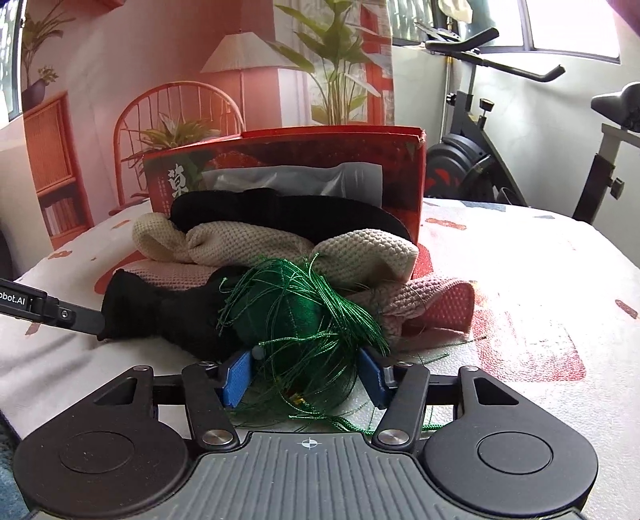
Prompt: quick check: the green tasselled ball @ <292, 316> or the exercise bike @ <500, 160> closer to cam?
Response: green tasselled ball

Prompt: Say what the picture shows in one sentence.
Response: A black gripper with blue finger pads is at a green tasselled ball in front of a pile of black, cream and pink fabric items and an open red box, with an exercise bike in the background.

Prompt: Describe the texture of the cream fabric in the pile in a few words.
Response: Waffle-like, with small bumps

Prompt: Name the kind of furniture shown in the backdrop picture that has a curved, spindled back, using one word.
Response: Chair

